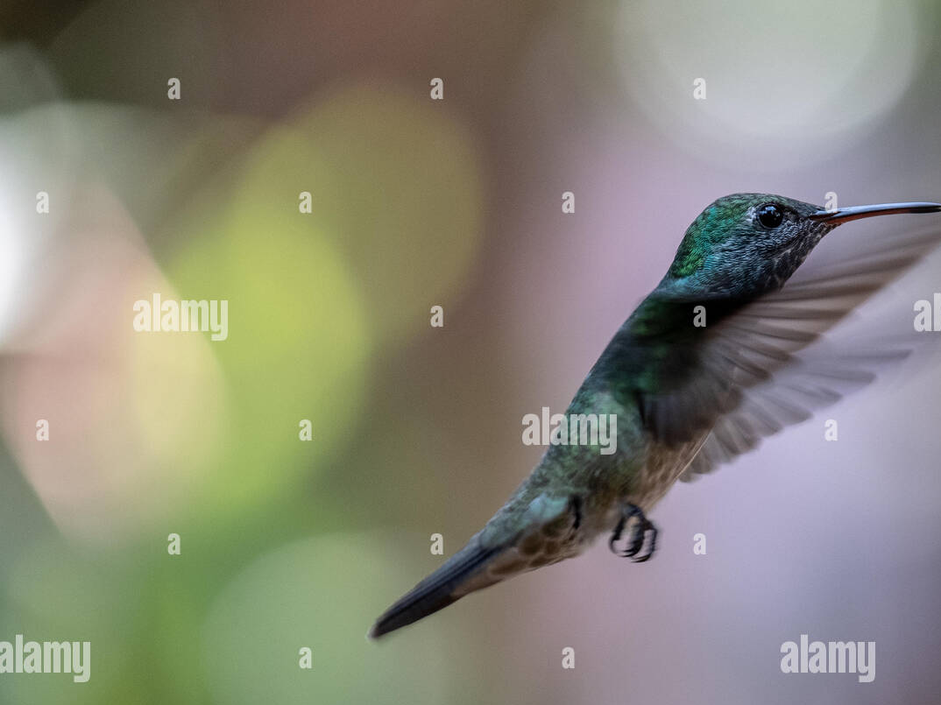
length of the hovering hummingbird located at column 688, row 385 (millimeters):
94
depth at the hovering hummingbird located at column 688, row 385 (millimeters):
183
